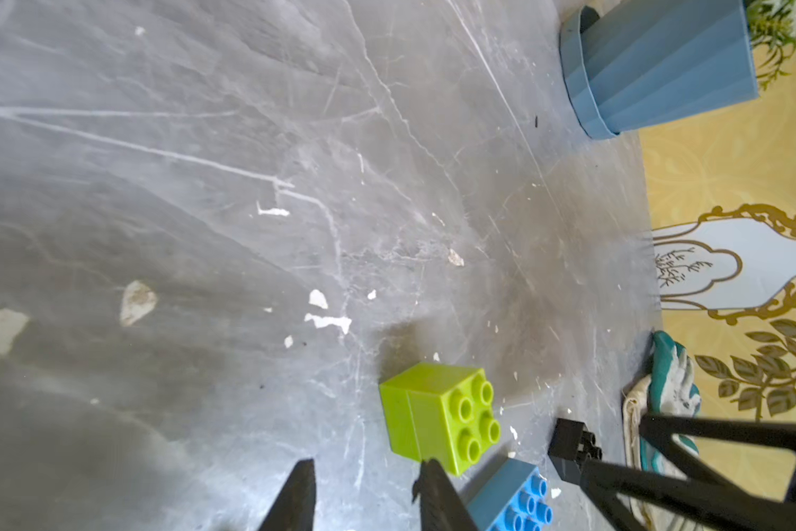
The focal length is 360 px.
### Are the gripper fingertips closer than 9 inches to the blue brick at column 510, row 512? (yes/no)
yes

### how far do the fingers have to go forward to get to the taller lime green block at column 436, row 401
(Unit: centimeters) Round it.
~4 centimeters

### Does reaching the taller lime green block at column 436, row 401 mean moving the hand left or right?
right

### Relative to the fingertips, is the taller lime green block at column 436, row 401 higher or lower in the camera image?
higher

